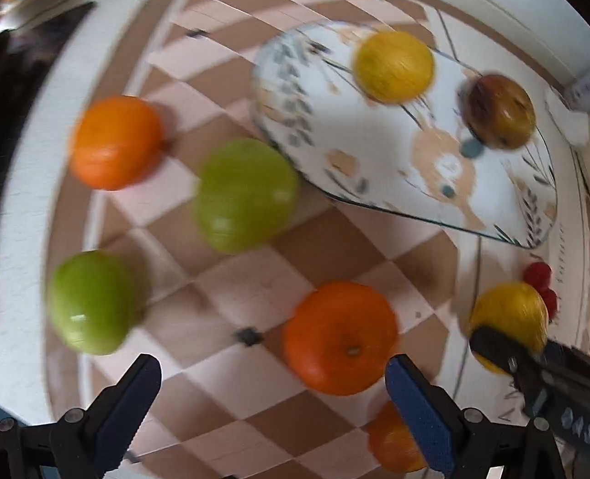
the point at (467,312) depth beyond the point at (382,312): 1.8 inches.
more distant: the point at (128,393) or the point at (285,63): The point at (285,63).
the point at (305,474) depth from viewpoint: 6.0 inches.
